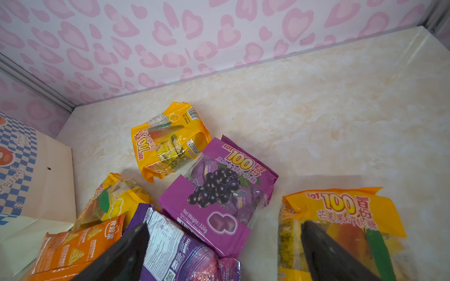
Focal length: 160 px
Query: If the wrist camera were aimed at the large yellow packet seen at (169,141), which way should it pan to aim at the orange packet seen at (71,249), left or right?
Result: left
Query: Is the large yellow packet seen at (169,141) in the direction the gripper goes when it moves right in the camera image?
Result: no
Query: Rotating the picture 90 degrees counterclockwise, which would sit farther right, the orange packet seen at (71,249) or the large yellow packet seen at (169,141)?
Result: the orange packet
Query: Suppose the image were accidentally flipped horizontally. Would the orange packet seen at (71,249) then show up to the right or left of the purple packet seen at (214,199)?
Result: right
